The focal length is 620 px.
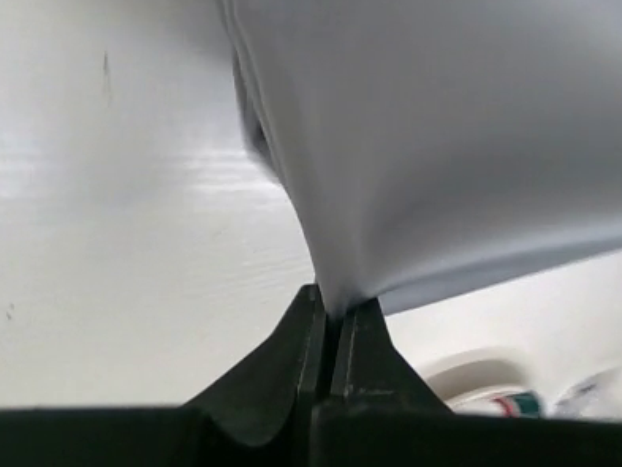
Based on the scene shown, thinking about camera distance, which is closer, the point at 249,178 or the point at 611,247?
the point at 249,178

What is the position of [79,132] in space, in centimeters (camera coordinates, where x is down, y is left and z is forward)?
(-3.2, 7.2, 20.1)

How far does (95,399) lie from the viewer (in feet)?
0.89

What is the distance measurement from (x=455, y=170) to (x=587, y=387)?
1.171 feet

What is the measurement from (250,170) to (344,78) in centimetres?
4.9

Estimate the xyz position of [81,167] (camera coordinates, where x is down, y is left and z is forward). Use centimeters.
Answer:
(-2.2, 7.4, 20.8)

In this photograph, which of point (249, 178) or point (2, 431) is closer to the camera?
point (2, 431)

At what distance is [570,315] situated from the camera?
426mm

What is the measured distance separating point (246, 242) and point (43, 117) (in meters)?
0.09

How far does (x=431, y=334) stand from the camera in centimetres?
35.9

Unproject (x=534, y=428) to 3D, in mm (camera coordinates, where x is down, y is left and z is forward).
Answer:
(11, -12, 33)

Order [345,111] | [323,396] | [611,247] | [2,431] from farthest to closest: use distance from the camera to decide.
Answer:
[611,247]
[345,111]
[323,396]
[2,431]

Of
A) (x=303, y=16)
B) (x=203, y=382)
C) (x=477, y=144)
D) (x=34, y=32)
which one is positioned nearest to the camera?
(x=34, y=32)

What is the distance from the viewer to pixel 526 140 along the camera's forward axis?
0.27 metres

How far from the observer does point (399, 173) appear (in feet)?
0.79

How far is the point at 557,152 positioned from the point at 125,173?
189 millimetres

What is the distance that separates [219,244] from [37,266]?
0.215ft

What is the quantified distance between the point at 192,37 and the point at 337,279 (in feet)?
0.34

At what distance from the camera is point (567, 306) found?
41.7 cm

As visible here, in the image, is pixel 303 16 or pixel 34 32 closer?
pixel 34 32

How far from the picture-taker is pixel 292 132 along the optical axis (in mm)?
210

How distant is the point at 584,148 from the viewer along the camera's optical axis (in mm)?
288

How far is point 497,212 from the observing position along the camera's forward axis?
0.888 feet
